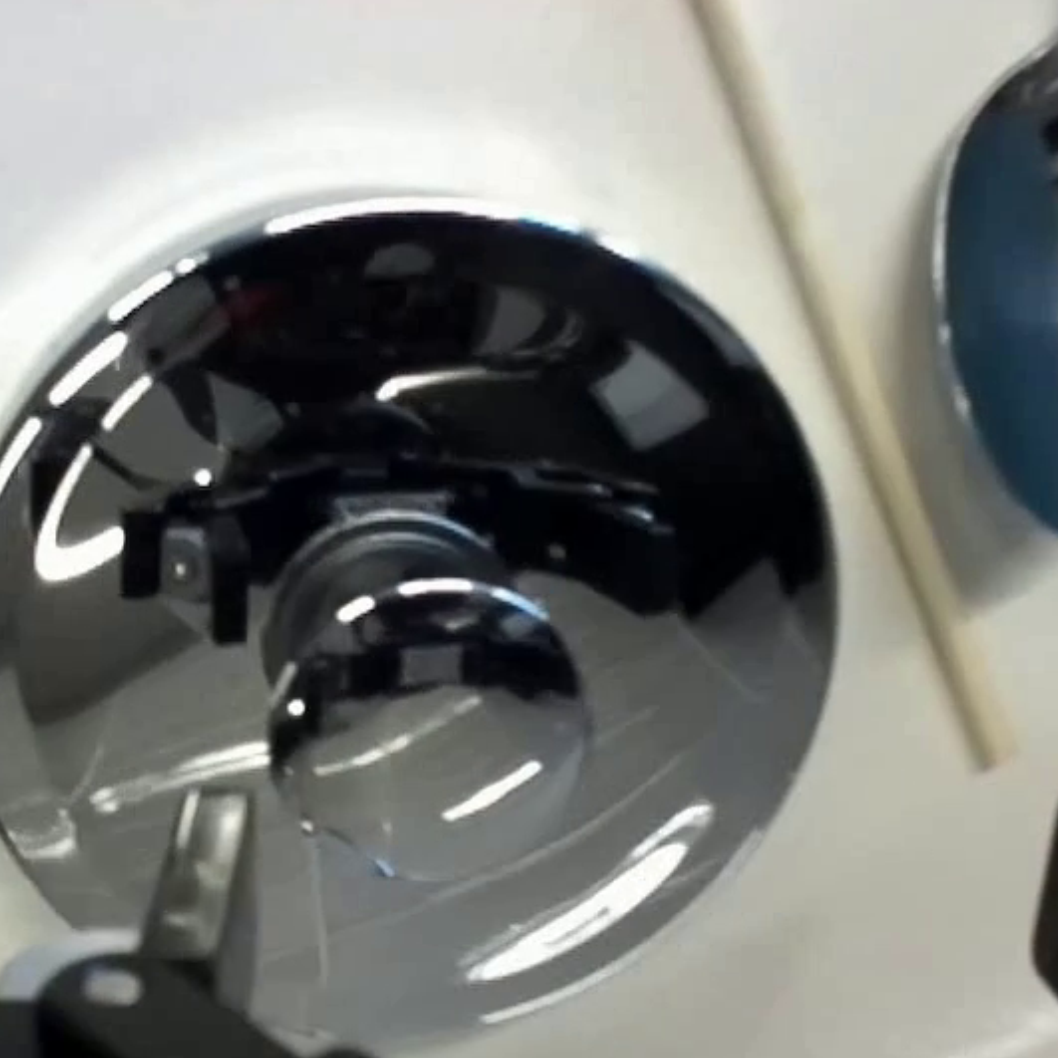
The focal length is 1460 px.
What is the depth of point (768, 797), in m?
0.235
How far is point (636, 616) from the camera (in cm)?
21.4
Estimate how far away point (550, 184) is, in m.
0.198
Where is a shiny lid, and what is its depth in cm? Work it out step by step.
Position in the image: (698, 726)
Endpoints: (12, 426), (781, 800)
Size in the image = √((781 - 12)² + (800 - 426)²) = 855 px
Physical size ≈ 13.1 cm
Depth = focal length · physical size / size in the image = 1460 · 13.1 / 855 = 22.4 cm
